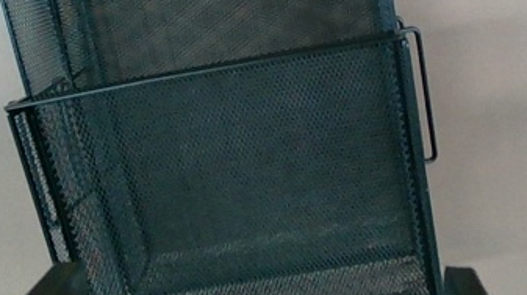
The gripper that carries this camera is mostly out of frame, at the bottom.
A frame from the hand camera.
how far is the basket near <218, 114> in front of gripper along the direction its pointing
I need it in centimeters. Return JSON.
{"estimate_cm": 36.0}
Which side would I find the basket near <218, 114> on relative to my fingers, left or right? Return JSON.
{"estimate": "left"}
